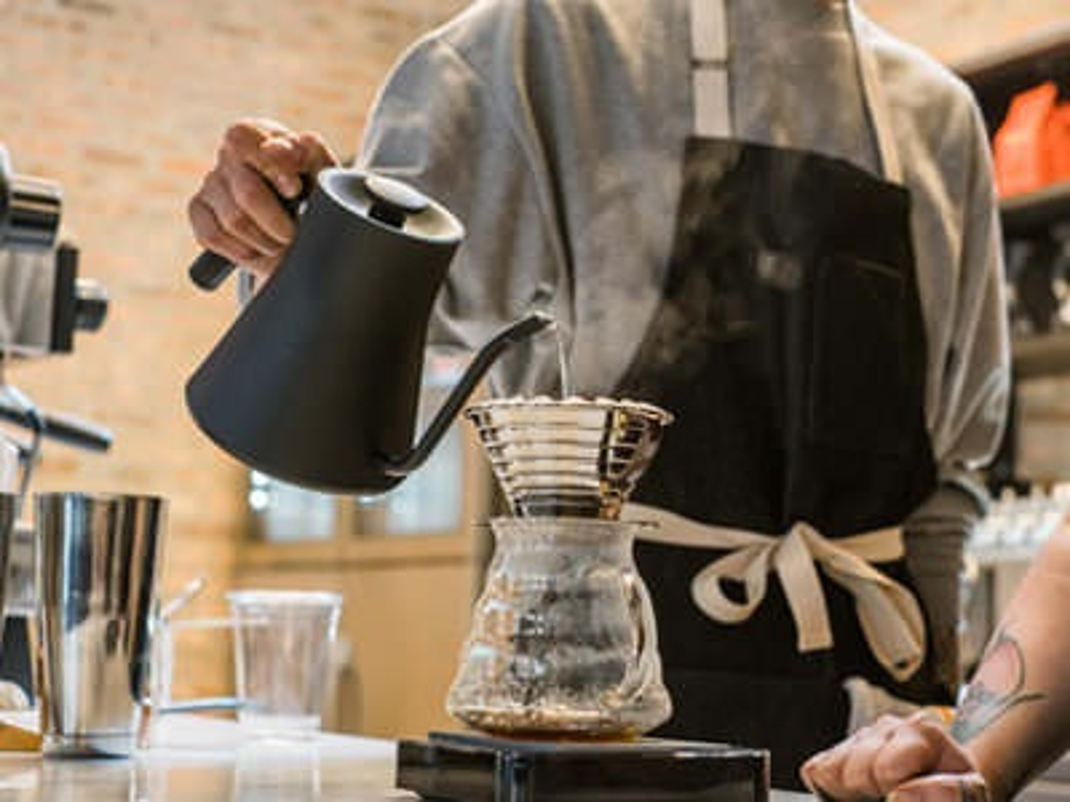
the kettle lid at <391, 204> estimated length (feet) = 0.3
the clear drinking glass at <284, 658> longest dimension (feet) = 0.3
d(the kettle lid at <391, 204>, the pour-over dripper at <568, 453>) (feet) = 0.6
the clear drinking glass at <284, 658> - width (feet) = 0.2
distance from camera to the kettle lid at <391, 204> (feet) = 5.2
